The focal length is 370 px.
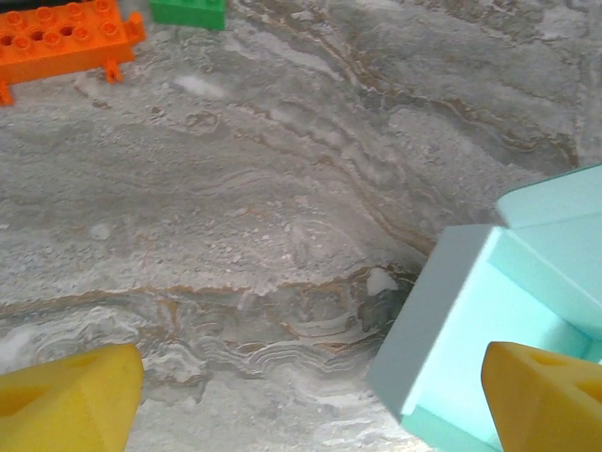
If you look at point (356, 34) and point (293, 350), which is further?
point (356, 34)

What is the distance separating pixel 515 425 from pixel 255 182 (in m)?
0.20

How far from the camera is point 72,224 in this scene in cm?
22.0

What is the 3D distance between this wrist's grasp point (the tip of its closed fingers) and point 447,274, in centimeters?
12.1

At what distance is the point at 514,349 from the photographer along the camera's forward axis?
82mm

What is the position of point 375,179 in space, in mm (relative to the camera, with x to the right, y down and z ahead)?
(50, -34, 263)

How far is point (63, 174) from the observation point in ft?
0.73

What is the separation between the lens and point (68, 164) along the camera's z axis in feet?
0.74

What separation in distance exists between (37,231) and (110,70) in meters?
0.11

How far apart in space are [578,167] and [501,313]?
0.16 meters

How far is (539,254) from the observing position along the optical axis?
19.3 centimetres

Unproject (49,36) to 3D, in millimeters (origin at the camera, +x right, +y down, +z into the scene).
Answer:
(-152, -113, 217)

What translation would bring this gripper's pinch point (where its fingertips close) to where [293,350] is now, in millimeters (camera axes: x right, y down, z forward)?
(-9, 43, 138)

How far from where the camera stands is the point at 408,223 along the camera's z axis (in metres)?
0.26

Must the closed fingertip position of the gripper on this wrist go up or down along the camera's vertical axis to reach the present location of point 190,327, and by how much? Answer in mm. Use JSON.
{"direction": "down", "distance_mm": 26}

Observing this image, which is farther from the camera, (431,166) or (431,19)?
(431,19)

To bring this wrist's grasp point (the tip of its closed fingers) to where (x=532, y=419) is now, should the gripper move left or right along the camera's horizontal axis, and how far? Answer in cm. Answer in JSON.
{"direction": "right", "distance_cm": 4.4}

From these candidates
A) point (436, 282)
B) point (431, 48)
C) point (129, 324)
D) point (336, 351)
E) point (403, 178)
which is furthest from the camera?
point (431, 48)

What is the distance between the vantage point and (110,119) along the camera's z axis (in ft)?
0.77

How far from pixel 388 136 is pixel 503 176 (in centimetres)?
9.7

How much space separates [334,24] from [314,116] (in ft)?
0.26

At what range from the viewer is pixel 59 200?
22.0 cm

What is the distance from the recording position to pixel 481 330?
234 millimetres

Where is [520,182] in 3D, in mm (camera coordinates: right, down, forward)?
(169, -35, 287)

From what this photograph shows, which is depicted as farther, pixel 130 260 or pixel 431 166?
pixel 431 166

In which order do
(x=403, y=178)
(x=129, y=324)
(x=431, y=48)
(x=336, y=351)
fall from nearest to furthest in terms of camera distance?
(x=129, y=324) → (x=336, y=351) → (x=403, y=178) → (x=431, y=48)

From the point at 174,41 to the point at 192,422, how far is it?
0.24 metres
